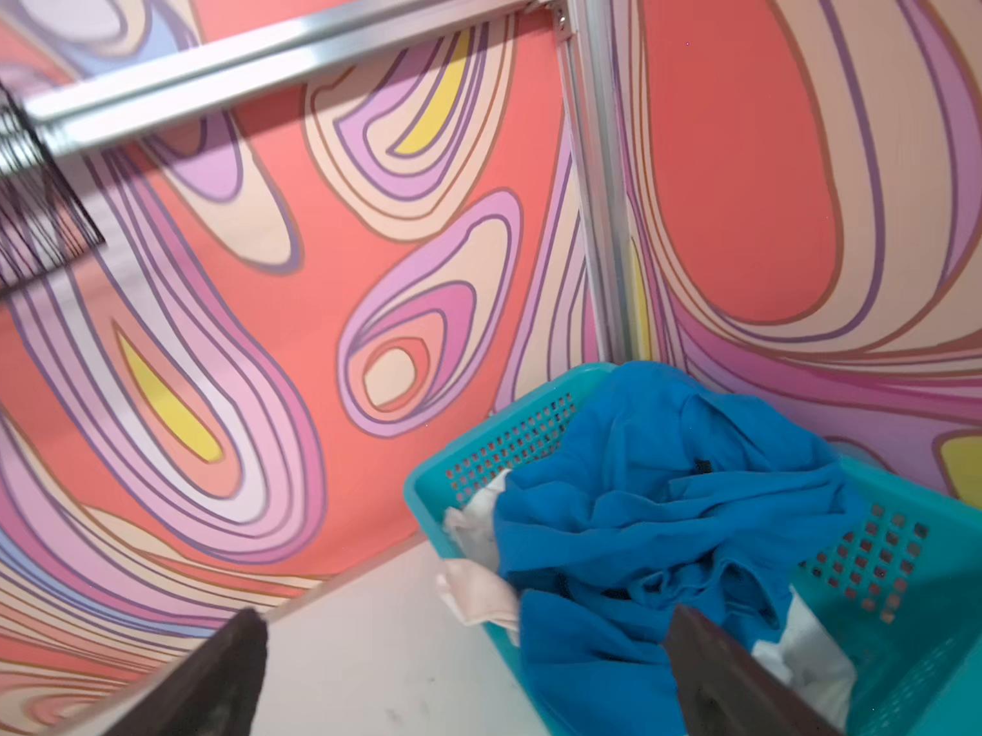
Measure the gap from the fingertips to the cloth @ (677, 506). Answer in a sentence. Measured from the fingertips, the cloth @ (677, 506) is 0.225 m away.
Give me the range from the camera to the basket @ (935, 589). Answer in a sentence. Relative to the camera, the basket @ (935, 589) sits at a depth of 0.267 m.
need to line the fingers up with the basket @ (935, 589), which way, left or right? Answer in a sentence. To center on the basket @ (935, 589), the arm must translate right.
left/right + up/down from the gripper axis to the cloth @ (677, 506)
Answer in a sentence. The sideways and vertical offset from the gripper's axis to the cloth @ (677, 506) is 0.138 m right and 0.099 m down.
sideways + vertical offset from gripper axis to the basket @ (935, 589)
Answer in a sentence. The in-plane displacement from the gripper axis to the basket @ (935, 589) amounts to 0.295 m right and 0.138 m down.
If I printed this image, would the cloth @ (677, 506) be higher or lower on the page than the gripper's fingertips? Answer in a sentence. In the image, the cloth @ (677, 506) appears higher than the gripper's fingertips.
